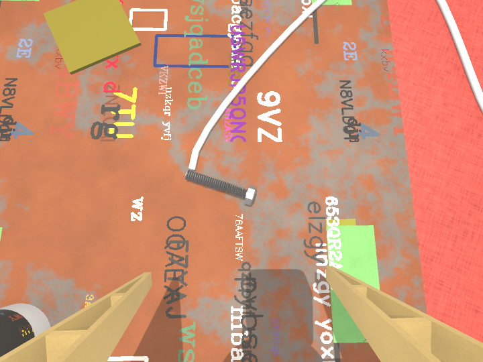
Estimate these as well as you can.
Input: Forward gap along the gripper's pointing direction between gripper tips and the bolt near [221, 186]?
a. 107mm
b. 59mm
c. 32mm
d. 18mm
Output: b. 59mm
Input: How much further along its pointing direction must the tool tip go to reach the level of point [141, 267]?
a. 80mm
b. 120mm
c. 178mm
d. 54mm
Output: d. 54mm
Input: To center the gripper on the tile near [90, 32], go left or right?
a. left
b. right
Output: a. left
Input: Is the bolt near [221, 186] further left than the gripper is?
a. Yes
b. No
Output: a. Yes
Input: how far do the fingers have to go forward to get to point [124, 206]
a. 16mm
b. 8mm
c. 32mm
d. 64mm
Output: d. 64mm
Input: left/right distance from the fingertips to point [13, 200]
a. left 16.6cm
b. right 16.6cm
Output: a. left 16.6cm
